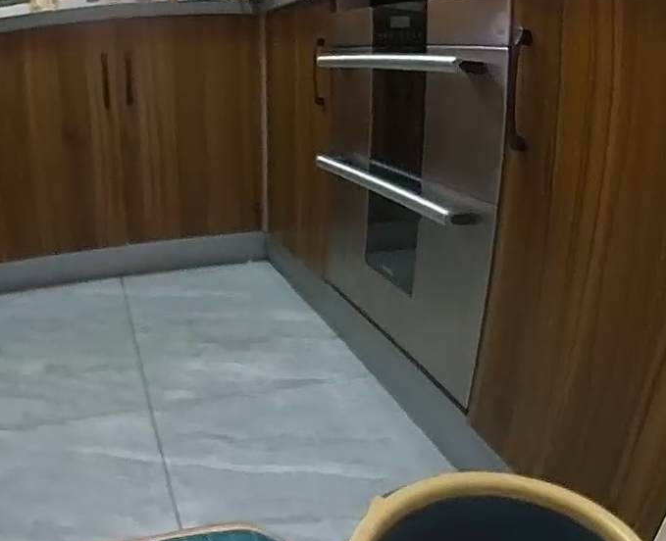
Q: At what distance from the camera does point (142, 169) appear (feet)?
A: 5.3 ft.
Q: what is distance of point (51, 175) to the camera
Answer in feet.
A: 5.0 ft.
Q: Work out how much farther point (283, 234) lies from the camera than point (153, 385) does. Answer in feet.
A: 1.8 ft.
